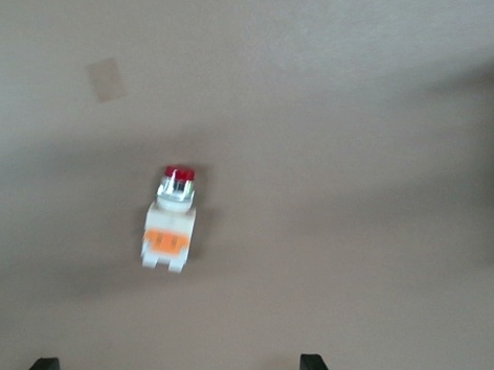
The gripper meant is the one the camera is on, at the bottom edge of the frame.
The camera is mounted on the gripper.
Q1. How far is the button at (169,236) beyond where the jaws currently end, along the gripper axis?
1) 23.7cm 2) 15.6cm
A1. 2

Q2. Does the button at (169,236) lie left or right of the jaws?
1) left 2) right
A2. 1

